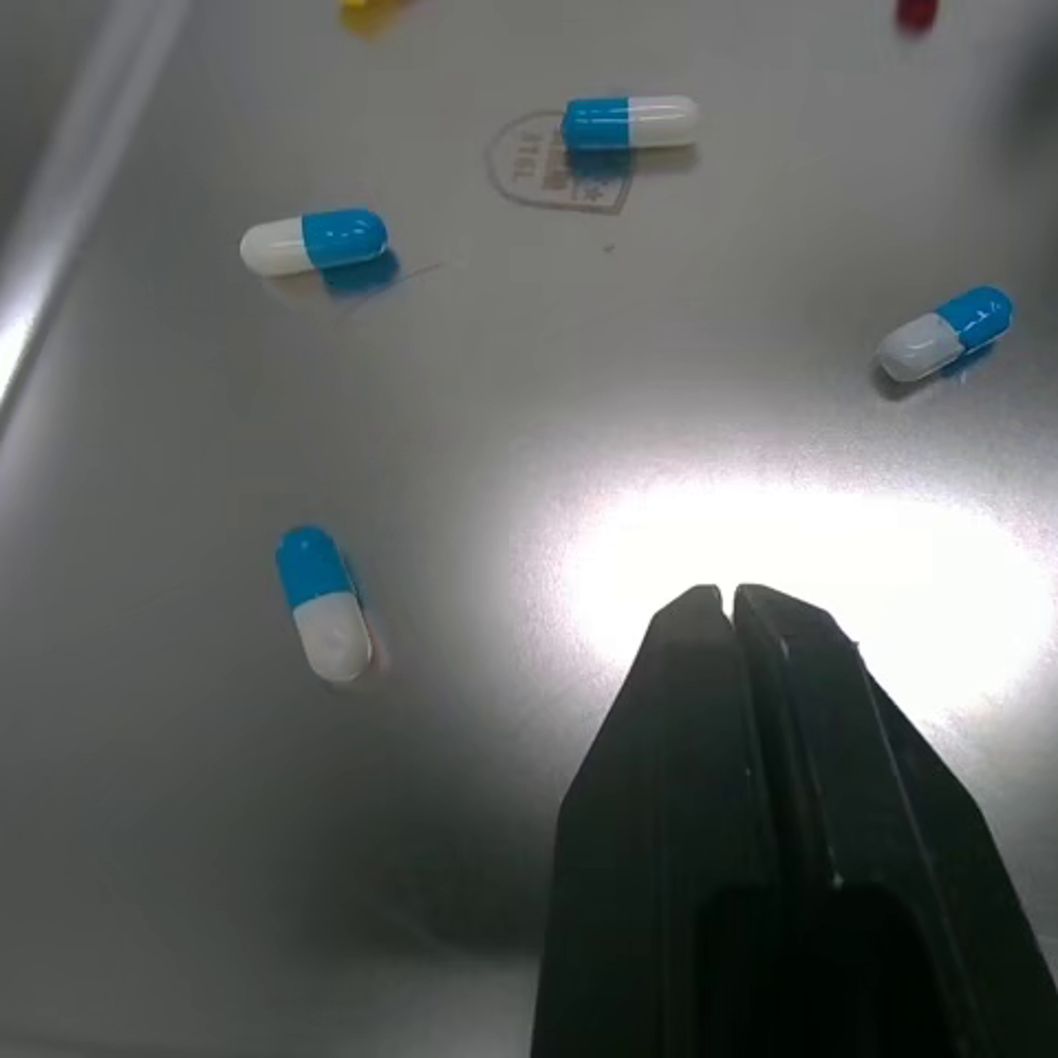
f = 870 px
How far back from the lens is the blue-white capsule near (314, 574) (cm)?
10.4
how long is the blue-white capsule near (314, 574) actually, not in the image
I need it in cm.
2.0
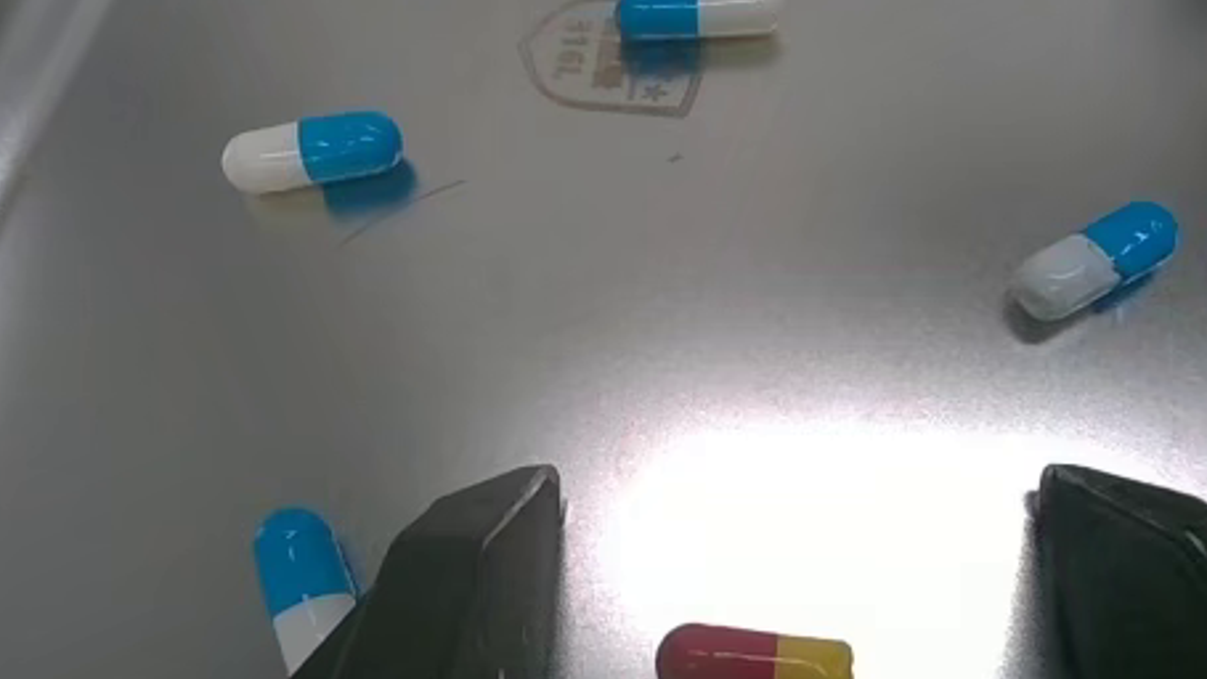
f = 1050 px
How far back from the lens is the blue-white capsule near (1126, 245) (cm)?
11.0
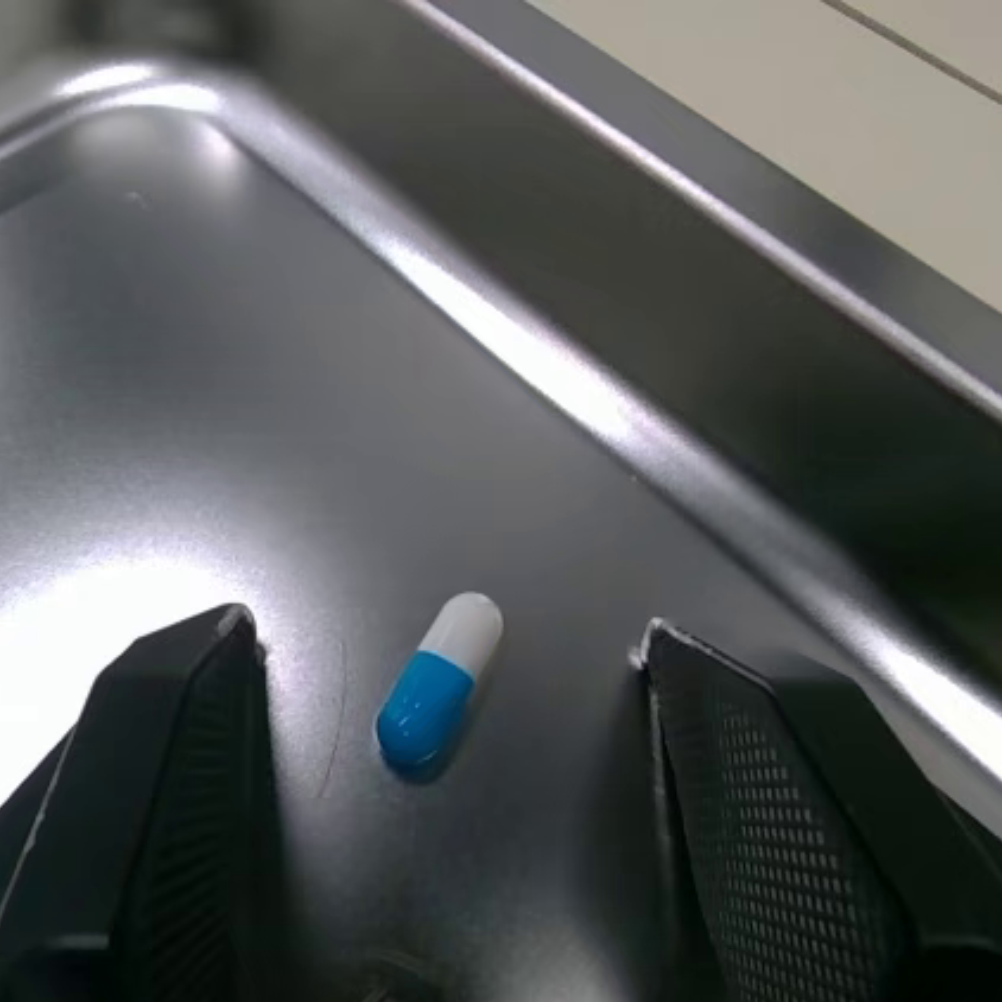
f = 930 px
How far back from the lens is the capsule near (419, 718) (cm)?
9.8
